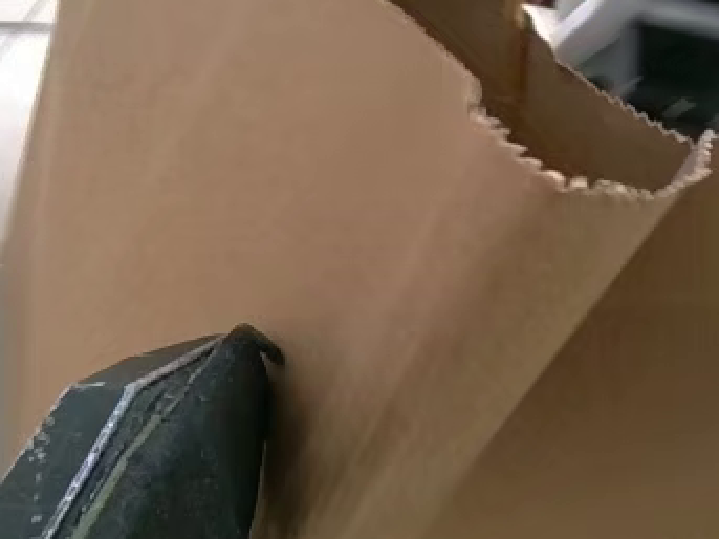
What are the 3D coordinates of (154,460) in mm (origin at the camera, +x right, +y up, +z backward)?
(-16, -15, -67)

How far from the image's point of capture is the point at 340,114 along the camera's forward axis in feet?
0.299

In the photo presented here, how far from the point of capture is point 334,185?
90mm

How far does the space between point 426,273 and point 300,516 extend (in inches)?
1.25

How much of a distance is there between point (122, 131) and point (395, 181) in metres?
0.070

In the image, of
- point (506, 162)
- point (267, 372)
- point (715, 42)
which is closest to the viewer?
point (506, 162)

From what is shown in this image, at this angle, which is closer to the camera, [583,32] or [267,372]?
[267,372]

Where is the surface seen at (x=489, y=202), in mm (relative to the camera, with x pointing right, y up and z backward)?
(11, 6, -69)

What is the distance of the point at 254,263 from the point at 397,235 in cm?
2.7

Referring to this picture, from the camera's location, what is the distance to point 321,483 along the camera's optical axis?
0.285 ft

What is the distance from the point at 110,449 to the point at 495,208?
3.7 cm

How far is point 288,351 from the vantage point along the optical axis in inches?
3.69

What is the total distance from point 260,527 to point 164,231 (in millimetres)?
47

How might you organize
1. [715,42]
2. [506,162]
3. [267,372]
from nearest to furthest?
1. [506,162]
2. [267,372]
3. [715,42]

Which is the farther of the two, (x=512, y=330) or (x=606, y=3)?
(x=606, y=3)

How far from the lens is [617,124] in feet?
0.327

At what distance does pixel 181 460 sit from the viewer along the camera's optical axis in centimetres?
7.1

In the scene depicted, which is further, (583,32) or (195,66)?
(583,32)

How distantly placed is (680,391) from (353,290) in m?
0.045

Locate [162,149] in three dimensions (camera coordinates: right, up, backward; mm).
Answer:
(-28, 17, -124)

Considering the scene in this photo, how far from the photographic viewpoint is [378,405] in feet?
0.265

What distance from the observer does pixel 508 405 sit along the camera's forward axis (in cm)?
7.8

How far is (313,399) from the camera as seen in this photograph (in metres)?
0.089
